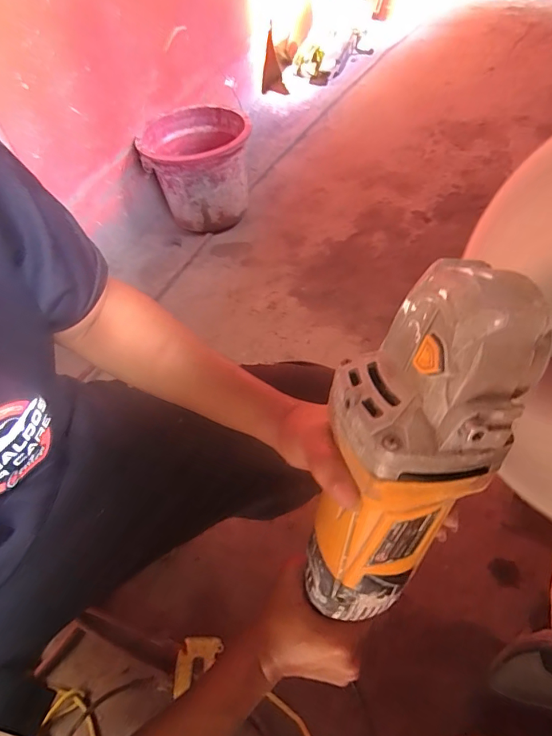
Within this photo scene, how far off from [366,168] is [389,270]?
44.2 cm

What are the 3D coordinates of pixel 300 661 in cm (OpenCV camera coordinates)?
(2.0, 24.5, 36.5)

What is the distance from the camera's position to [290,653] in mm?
363

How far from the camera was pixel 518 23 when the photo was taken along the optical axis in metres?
2.114

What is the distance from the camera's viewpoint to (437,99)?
5.529 ft

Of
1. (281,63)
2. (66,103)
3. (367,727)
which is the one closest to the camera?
(367,727)

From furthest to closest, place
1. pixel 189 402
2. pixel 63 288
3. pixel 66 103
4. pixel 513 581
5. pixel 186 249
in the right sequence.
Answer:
pixel 186 249 → pixel 66 103 → pixel 513 581 → pixel 189 402 → pixel 63 288

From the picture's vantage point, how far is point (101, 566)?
0.388 metres

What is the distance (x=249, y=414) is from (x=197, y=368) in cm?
6.1

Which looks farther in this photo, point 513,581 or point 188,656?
point 513,581

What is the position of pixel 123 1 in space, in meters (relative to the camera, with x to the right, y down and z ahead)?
(-0.337, -0.813, 0.970)

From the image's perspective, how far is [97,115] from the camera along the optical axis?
0.953 metres

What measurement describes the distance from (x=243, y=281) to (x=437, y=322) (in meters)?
0.879

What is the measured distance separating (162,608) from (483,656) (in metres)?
0.456

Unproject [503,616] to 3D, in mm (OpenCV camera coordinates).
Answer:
(326, 357, 628)

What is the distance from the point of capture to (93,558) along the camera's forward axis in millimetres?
388

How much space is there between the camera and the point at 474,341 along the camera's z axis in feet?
0.649

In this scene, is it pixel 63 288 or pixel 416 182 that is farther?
pixel 416 182

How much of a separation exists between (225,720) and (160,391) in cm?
26.9

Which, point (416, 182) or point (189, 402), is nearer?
point (189, 402)

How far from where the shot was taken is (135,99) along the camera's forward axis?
3.461 ft

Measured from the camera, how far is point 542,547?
66.2cm

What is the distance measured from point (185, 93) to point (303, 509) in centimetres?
113.4
